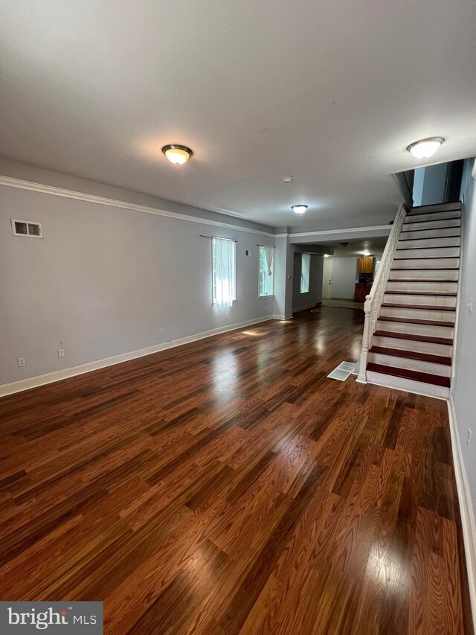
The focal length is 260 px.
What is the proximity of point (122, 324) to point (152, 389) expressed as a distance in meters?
1.48

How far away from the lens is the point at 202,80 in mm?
1718

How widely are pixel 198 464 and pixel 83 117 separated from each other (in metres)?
2.93

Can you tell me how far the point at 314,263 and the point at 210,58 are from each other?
9.29 meters

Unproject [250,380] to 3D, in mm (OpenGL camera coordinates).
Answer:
(166, -853, -3498)

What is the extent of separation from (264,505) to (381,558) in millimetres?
654

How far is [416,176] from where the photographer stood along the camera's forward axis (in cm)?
784

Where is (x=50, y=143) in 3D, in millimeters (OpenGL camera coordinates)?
(-1848, 1713, -2553)

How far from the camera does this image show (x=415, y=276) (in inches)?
168

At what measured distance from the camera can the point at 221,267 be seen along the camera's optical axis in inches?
231

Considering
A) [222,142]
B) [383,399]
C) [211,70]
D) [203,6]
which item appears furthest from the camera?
[383,399]

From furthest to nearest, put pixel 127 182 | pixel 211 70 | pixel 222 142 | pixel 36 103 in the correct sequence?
pixel 127 182
pixel 222 142
pixel 36 103
pixel 211 70

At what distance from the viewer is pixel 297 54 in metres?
1.51

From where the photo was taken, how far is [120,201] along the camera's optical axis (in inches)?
156

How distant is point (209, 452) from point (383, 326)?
3.10 meters

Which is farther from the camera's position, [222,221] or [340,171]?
[222,221]

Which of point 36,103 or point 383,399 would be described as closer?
point 36,103

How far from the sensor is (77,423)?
253 cm

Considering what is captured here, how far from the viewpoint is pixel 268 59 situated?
61.1 inches

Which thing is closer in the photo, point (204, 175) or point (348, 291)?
point (204, 175)

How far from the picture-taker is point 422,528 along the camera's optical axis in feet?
4.92

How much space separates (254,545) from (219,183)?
3.95m

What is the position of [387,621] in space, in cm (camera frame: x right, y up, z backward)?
(63, -127, -109)
